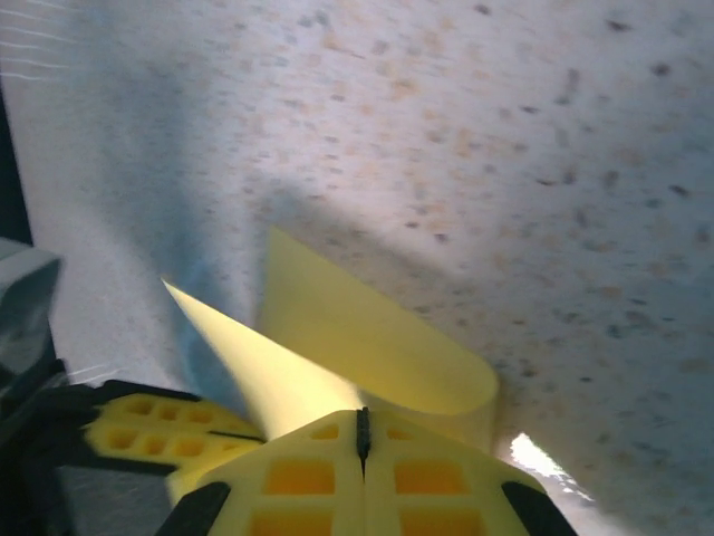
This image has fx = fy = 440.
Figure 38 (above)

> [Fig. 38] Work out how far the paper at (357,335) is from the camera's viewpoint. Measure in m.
approx. 0.124 metres
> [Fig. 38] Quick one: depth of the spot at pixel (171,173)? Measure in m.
approx. 0.197 metres
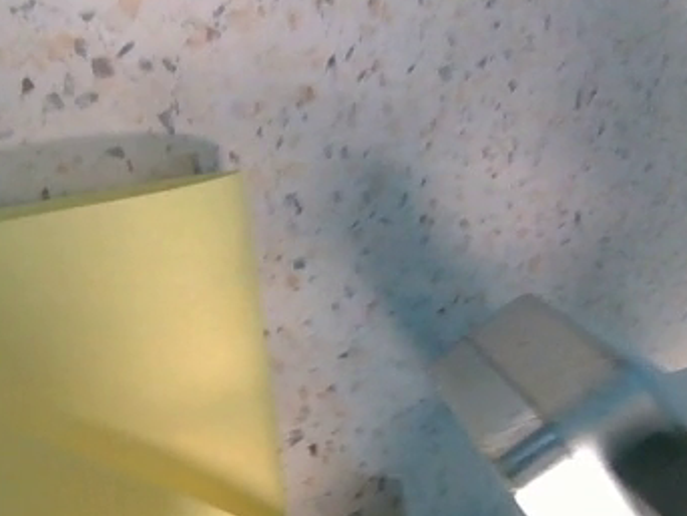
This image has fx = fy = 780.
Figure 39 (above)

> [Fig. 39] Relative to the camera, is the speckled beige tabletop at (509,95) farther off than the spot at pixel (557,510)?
yes
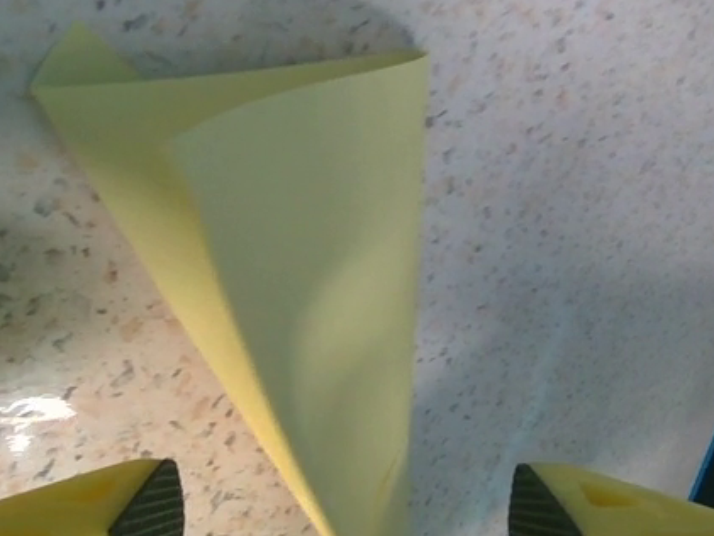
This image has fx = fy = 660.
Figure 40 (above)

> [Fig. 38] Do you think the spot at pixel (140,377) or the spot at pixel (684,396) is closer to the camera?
the spot at pixel (684,396)
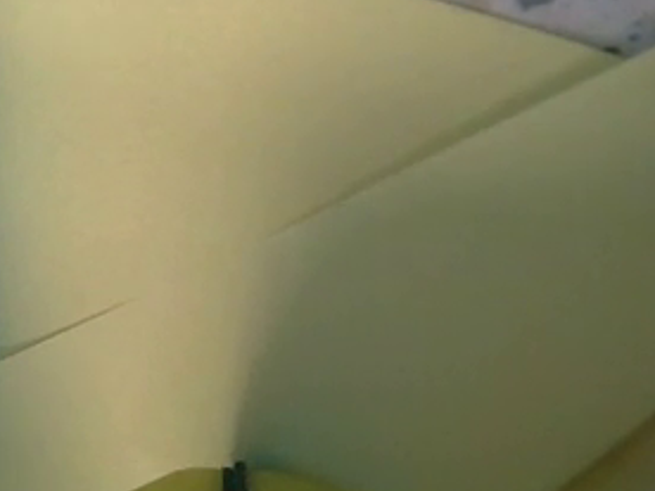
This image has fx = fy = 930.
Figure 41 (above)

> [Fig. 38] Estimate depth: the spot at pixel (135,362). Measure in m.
approx. 0.304 metres
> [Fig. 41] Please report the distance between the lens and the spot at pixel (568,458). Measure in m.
approx. 0.071 metres
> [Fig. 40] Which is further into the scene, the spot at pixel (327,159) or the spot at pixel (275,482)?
the spot at pixel (275,482)
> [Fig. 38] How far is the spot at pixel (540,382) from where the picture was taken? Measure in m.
approx. 0.085 metres
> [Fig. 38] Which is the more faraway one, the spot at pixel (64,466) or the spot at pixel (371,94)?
the spot at pixel (64,466)
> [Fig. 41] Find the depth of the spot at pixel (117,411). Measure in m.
approx. 0.109 metres
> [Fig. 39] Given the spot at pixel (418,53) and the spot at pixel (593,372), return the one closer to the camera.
the spot at pixel (593,372)
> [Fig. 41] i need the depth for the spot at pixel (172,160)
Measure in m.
approx. 0.091 metres
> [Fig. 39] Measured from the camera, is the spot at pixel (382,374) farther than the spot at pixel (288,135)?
yes
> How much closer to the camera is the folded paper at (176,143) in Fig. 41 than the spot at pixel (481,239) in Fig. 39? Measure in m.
0.095 metres
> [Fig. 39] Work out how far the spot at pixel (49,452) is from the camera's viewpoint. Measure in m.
approx. 0.103 metres
